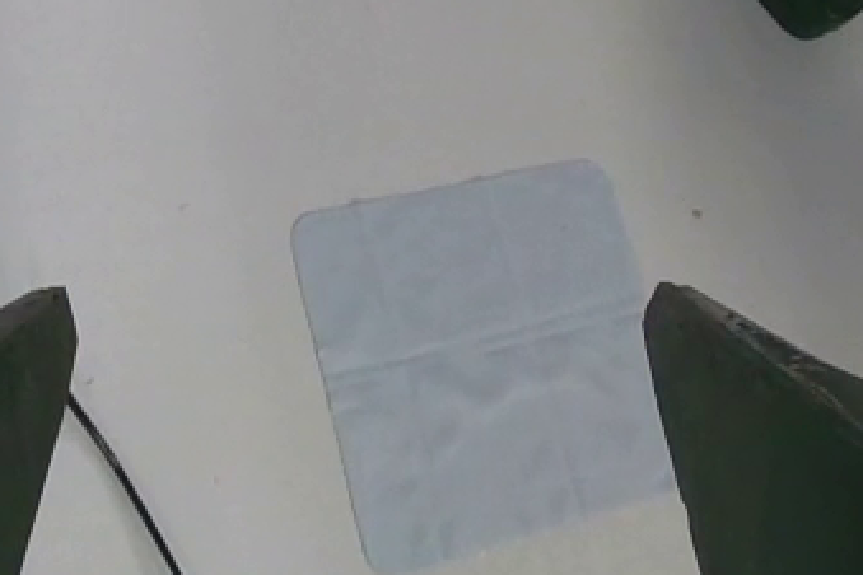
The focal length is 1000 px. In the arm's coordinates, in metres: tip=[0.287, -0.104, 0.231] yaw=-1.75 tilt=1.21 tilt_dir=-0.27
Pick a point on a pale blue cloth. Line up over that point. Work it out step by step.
Pale blue cloth: pixel (474, 306)
Where the gripper would land: (217, 404)
Error right in the picture ≈ 0.099 m
Error up in the picture ≈ 0.039 m
Picture right, in the arm's axes = (cos(yaw), sin(yaw)) = (cos(-1.75), sin(-1.75)) = (-0.178, -0.984)
Picture up, in the arm's axes = (-sin(yaw), cos(yaw)) = (0.984, -0.178)
Move = error right · picture right + error up · picture up = 0.099 · (-0.178, -0.984) + 0.039 · (0.984, -0.178) = (0.021, -0.104) m
Goal = tip + move = (0.287, -0.104) + (0.021, -0.104) = (0.308, -0.208) m
Distance to move = √(0.021² + (-0.104)²) = 0.106 m
Lined up to begin with (within 0.02 m)? 0.106 ≥ 0.02, so no
